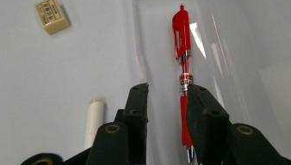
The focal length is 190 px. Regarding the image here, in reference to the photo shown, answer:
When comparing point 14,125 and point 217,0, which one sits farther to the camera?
point 217,0

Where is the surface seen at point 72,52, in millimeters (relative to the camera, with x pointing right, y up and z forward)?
(-71, 30, 184)

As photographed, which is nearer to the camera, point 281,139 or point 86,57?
point 281,139

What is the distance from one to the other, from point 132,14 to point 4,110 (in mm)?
149

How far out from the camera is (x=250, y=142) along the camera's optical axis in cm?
6.1

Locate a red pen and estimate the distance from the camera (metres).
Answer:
[182, 59], 0.164 metres

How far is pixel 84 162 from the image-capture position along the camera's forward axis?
64 millimetres

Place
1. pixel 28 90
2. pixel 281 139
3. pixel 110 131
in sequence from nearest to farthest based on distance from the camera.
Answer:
pixel 110 131 < pixel 281 139 < pixel 28 90

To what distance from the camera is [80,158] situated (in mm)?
64

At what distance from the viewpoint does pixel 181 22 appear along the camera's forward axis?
17.6 centimetres

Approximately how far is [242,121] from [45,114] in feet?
0.551

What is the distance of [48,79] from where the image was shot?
0.175 m

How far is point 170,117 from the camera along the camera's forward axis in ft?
0.514

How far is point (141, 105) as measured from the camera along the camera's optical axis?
8.1cm

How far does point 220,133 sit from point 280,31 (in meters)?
0.166

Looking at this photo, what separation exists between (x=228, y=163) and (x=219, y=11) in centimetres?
16.9

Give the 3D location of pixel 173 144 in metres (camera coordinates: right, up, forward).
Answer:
(0.023, -0.050, 0.149)

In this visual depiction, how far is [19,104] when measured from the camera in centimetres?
16.8
